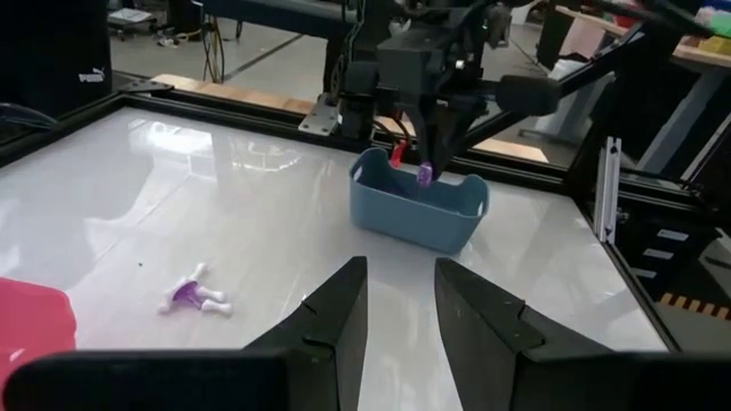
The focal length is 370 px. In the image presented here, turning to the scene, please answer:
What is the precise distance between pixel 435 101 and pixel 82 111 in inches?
19.47

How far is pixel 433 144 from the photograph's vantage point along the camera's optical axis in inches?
13.72

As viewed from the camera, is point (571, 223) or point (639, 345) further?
point (571, 223)

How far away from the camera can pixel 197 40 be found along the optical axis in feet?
12.240

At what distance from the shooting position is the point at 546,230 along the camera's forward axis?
486mm

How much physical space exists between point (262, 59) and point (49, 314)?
363.8cm

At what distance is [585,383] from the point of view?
0.044m

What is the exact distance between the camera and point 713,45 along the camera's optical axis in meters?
1.616

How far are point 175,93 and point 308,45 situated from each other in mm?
3870

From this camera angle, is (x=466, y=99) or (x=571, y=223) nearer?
(x=466, y=99)

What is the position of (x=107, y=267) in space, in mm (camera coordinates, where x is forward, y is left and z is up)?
(320, 228, -51)

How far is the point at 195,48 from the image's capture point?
138.79 inches

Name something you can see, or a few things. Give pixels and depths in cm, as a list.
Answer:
- grey-blue bin [414,214]: 38.6 cm

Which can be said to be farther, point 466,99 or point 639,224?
point 639,224

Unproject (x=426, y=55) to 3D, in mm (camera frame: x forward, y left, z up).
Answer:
(253, -40, 105)

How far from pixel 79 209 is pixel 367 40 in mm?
389

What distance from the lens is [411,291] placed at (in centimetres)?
35.7

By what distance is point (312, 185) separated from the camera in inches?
18.88
